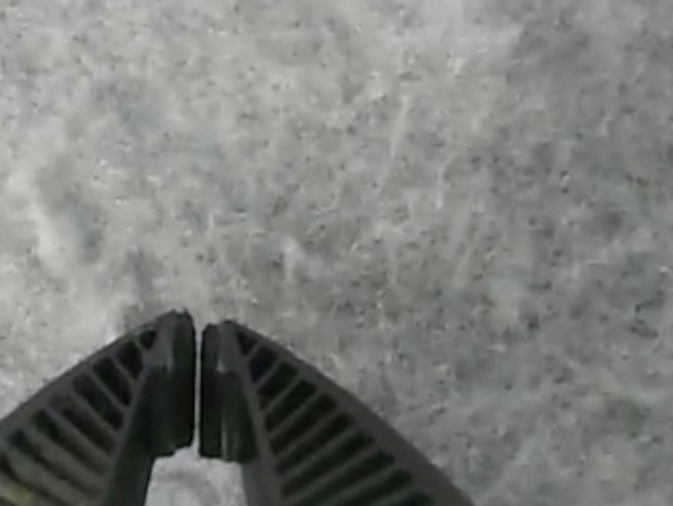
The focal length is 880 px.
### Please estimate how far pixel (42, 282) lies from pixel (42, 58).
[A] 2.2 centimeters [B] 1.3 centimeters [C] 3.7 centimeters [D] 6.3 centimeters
C

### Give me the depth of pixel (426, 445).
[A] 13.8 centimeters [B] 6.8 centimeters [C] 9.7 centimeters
A

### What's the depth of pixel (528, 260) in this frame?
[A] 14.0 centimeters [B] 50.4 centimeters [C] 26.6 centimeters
A

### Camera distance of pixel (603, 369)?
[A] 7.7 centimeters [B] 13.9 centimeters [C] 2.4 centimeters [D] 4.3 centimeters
B

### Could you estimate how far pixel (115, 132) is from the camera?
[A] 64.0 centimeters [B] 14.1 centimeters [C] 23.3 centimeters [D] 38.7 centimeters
B

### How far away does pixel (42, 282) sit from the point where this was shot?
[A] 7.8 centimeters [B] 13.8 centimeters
B

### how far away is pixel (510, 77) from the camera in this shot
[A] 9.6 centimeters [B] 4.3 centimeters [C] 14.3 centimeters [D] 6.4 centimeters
C

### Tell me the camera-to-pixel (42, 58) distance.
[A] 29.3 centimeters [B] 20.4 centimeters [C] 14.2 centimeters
C

